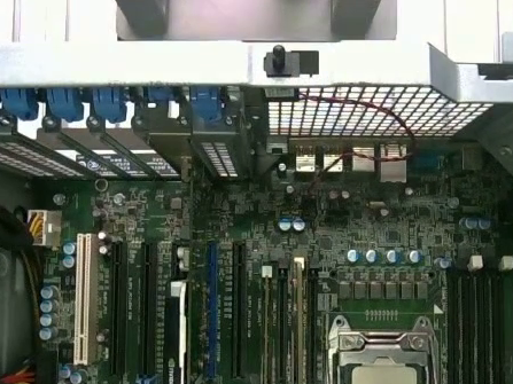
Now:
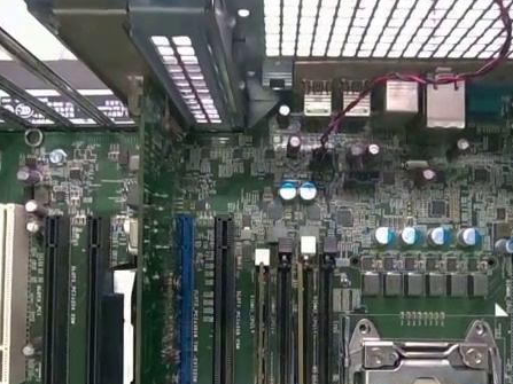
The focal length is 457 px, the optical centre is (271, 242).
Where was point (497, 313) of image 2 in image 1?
[435, 311]
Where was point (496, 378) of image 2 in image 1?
[434, 358]
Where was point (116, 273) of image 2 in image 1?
[172, 283]
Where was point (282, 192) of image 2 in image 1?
[281, 225]
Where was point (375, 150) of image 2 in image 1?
[347, 195]
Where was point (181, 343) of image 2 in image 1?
[210, 333]
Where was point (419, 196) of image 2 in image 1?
[379, 227]
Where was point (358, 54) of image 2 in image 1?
[332, 134]
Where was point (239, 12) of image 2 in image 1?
[253, 117]
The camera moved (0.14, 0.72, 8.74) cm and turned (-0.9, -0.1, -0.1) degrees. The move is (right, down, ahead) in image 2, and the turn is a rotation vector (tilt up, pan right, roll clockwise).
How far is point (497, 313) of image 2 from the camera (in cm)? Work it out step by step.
In image 1: (435, 311)
Lens distortion: small
Corrected for the turn = (435, 311) rotated by (0.9, 0.1, 0.1) degrees = (435, 304)
Shift in x = 435 − 497 = -62 px
Pixels from centre = 435 − 271 = 164 px
Depth = (focal length × move right − pixels from centre × move ahead) / shift = (457 × 0.14 − 164 × 8.74) / (-62) = (63.98 − 1433.36) / (-62) = -1369.38 / (-62) = 22.1 cm
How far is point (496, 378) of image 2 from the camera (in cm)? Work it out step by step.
In image 1: (434, 358)
Lens distortion: small
Corrected for the turn = (434, 358) rotated by (0.9, 0.1, 0.1) degrees = (434, 351)
Shift in x = 434 − 496 = -62 px
Pixels from centre = 434 − 271 = 163 px
Depth = (focal length × move right − pixels from centre × move ahead) / shift = (457 × 0.14 − 163 × 8.74) / (-62) = (63.98 − 1424.62) / (-62) = -1360.64 / (-62) = 21.9 cm
